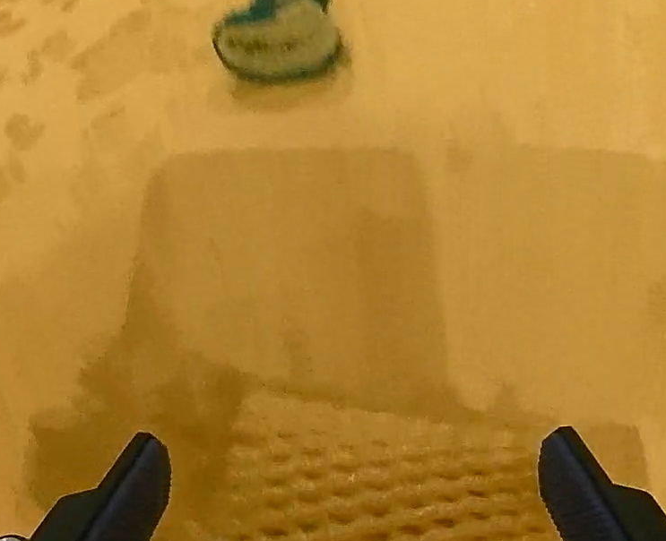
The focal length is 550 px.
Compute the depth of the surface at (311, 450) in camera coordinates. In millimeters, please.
129 millimeters

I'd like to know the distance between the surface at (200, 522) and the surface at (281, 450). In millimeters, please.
27 millimeters

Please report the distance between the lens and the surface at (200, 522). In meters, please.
0.123 meters

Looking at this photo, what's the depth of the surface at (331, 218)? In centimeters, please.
17.2 centimeters

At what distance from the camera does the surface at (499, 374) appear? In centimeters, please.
13.8 centimeters

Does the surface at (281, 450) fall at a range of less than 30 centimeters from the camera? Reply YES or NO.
YES

